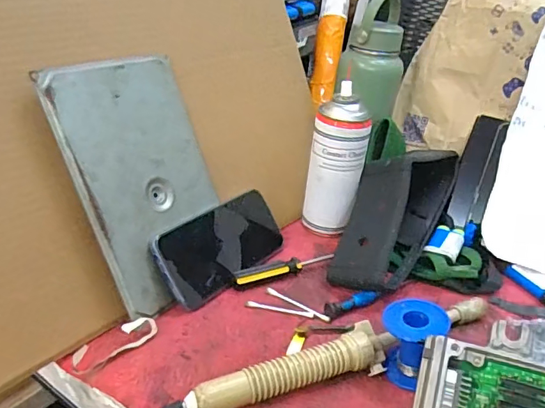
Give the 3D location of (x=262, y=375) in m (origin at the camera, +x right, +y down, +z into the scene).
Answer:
(-0.008, 0.138, 0.376)

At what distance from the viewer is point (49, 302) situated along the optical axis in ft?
1.311

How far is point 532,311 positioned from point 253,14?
0.479m

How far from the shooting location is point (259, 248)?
53.8 centimetres

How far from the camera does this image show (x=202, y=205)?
505 millimetres

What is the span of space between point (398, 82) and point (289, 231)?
0.256 metres

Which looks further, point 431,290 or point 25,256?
point 431,290

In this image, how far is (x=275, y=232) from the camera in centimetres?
56.5

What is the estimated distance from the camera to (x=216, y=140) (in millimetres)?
554

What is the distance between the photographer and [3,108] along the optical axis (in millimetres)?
385

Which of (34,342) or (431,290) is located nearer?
(34,342)

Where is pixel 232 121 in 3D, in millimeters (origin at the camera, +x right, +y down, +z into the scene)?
(-48, -100, 570)

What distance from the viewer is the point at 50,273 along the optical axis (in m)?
0.406

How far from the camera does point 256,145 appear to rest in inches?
23.22

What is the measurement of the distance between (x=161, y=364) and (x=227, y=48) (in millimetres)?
379

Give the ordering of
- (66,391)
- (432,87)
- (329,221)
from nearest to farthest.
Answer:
(66,391), (329,221), (432,87)

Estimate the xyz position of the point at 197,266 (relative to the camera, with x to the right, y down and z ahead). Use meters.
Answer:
(-0.076, 0.063, 0.474)

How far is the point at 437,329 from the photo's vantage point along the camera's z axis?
39.5cm

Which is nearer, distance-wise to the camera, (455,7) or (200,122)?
(200,122)

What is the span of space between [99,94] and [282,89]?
0.262m

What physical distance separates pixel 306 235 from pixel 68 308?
0.959ft

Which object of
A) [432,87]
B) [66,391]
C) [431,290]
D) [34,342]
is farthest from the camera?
[432,87]

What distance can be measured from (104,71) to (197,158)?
0.128 metres
